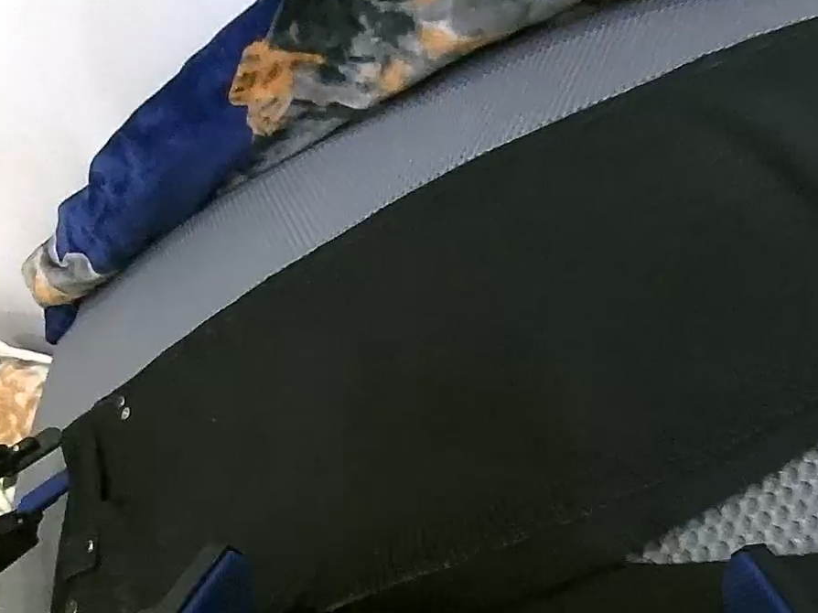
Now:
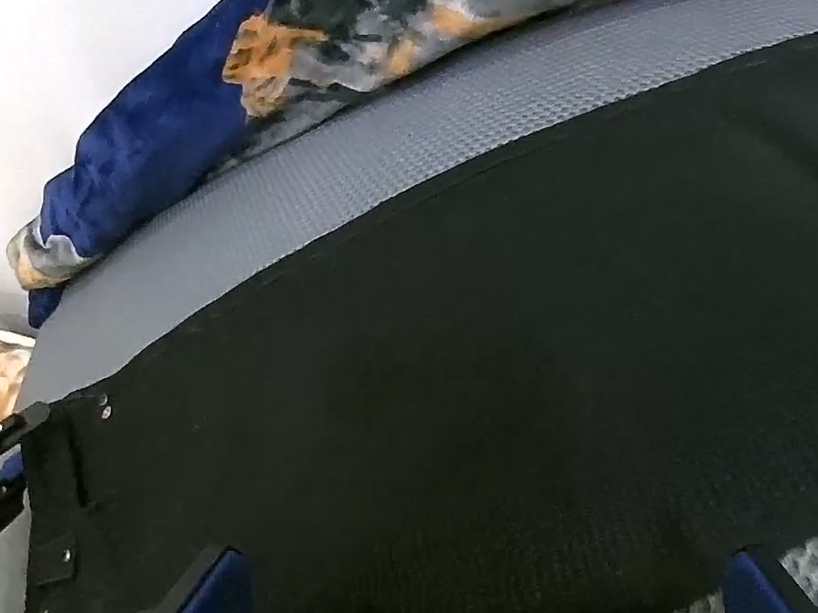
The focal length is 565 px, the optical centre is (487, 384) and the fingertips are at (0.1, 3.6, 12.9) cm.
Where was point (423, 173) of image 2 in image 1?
[417, 181]
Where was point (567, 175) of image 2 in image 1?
[547, 175]
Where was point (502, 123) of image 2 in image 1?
[487, 131]
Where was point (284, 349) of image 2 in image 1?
[294, 344]
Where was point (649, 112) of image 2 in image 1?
[622, 115]
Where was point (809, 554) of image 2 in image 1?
[766, 492]
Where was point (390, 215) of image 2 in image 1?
[389, 220]
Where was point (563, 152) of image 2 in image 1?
[546, 156]
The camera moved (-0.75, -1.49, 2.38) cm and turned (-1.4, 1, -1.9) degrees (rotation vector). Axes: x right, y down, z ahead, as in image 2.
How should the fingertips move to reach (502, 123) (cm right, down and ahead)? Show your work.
In image 1: (487, 131)
Lens distortion: large, but it has little effect on this depth
With the camera's turn undone = (487, 131) rotated by (1.4, -1, 1.9) degrees = (486, 114)
Parallax in x = 486 - 502 = -16 px
Pixels from centre = 486 - 487 = -1 px
Depth = (focal length * move right - pixels from centre * move ahead) / parallax = (565 * (-0.75) - (-1) * 2.38) / (-16) = (-423.75 - (-2.38)) / (-16) = -421.37 / (-16) = 26.3 cm
Right of the camera ≈ 0.8 cm
Down from the camera ≈ -13.2 cm
Offset = (right, down, depth) - fingertips = (0.8, -13.2, 26.3) - (0.1, 3.6, 12.9) = (0.7, -16.8, 13.4) cm
Between the fingers? no
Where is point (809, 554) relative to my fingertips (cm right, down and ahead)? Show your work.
In image 1: (766, 492)
Lens distortion: too large to triangulate
Depth by eye ≈ 13.2 cm
Right of the camera ≈ 8.9 cm
Down from the camera ≈ 4.7 cm
Offset = (right, down, depth) - fingertips = (8.9, 4.7, 13.2) - (0.1, 3.6, 12.9) = (8.8, 1.1, 0.3) cm
Between the fingers? no
